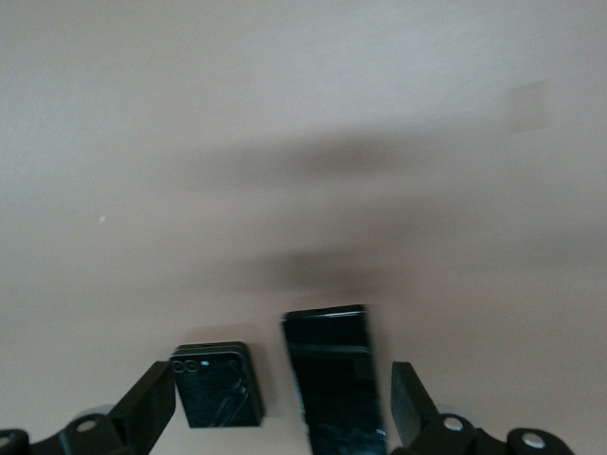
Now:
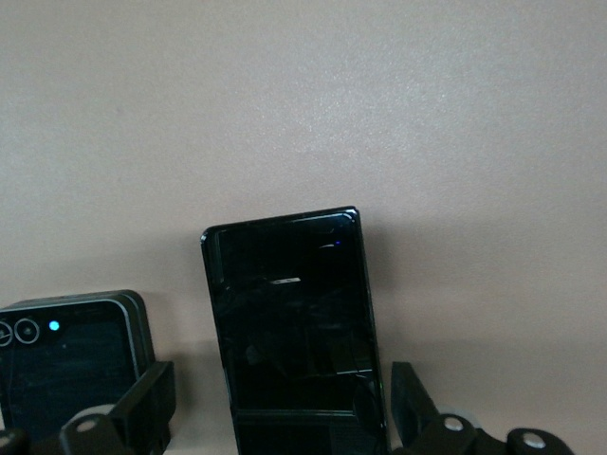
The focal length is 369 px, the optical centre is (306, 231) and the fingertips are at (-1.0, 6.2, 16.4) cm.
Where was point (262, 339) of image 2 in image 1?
[317, 372]
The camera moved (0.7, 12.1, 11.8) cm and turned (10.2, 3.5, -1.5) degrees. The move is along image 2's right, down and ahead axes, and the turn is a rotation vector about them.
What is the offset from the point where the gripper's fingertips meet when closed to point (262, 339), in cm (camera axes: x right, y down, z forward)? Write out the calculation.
Same point in image 1: (317, 372)
Lens distortion: small
With the camera's turn undone = (317, 372) rotated by (-10.2, -3.5, 1.5) degrees = (289, 454)
Shift in y = 454 − 339 = 115 px
Pixels from centre = 454 − 231 = 223 px
Depth = (focal length × move down − pixels from centre × move ahead) ÷ shift = (369 × 12.1 − 223 × 11.8) ÷ 115 = (4464.9 − 2631.4) ÷ 115 = 1833.5 ÷ 115 = 15.9 cm
Right of the camera = (x − centre x) × depth ÷ focal length = (262 − 306) × 15.9 ÷ 369 = -1.9 cm
Down from the camera = (y − centre y) × depth ÷ focal length = (339 − 231) × 15.9 ÷ 369 = 4.7 cm
From the fingertips = (right, down, depth) − fingertips = (-1.9, 4.7, 15.9) − (-1.0, 6.2, 16.4) = (-0.9, -1.5, -0.5) cm
Would closing now pinch that exact spot? maybe
